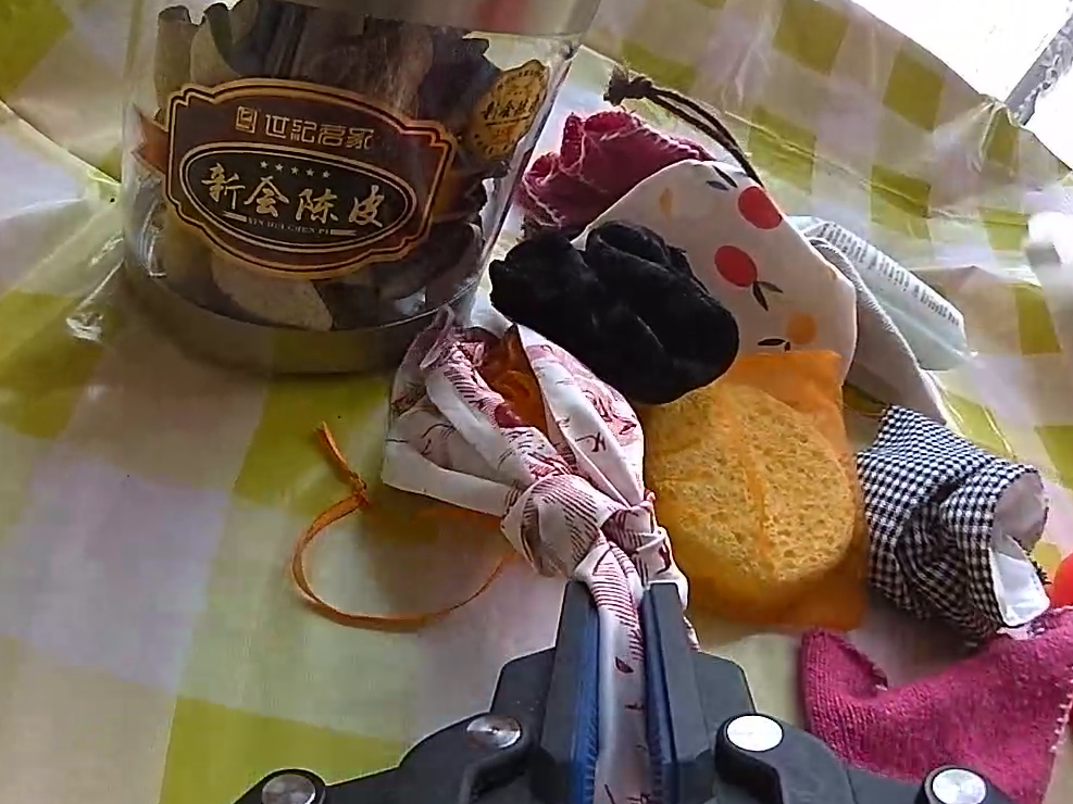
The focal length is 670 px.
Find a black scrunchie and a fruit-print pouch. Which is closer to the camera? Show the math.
Black scrunchie: at (616, 304), depth ≈ 20.2 cm
Fruit-print pouch: at (758, 250), depth ≈ 24.6 cm
Depths: 20.2 < 24.6
Closer: black scrunchie
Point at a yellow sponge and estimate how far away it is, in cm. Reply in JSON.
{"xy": [758, 500], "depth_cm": 19.9}
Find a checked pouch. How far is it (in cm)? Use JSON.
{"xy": [943, 532], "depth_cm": 20.4}
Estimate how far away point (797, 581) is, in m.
0.193
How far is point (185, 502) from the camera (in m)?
0.147
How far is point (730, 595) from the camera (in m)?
0.187
